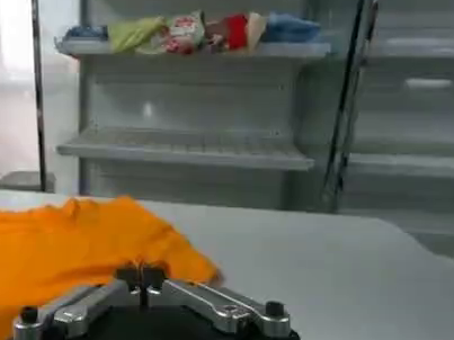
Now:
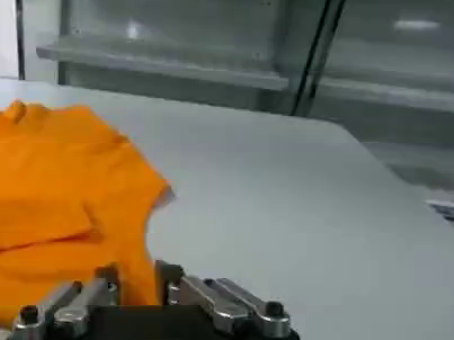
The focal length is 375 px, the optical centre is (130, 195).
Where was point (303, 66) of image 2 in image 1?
[328, 146]
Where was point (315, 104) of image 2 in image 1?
[347, 181]
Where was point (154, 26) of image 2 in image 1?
[171, 115]
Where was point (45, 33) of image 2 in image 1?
[65, 130]
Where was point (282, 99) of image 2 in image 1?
[310, 179]
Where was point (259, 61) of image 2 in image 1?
[279, 139]
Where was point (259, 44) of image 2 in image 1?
[277, 124]
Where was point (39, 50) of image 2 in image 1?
[60, 147]
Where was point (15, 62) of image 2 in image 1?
[37, 157]
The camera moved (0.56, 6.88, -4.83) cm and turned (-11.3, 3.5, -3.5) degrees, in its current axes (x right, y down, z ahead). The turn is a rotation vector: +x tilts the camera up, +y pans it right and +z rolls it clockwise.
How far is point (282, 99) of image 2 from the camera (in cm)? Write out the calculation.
Match in image 1: (310, 179)
Lens distortion: small
Corrected for the turn = (310, 179) rotated by (11.3, -3.5, 3.5) degrees = (290, 115)
Shift in y = 115 − 99 = 16 px
Pixels from centre = 115 − 195 = -80 px
Depth = (focal length × move down − pixels from centre × move ahead) / shift = (375 × 6.88 − (-80) × (-4.83)) / 16 = (2580 − 386.4) / 16 = 2193.6 / 16 = 137.1 cm
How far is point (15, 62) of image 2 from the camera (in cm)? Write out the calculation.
Match in image 1: (37, 157)
Lens distortion: small
Corrected for the turn = (37, 157) rotated by (11.3, -3.5, 3.5) degrees = (13, 72)
Shift in y = 72 − 62 = 10 px
Pixels from centre = 72 − 195 = -123 px
Depth = (focal length × move down − pixels from centre × move ahead) / shift = (375 × 6.88 − (-123) × (-4.83)) / 10 = (2580 − 594.09) / 10 = 1985.91 / 10 = 198.6 cm
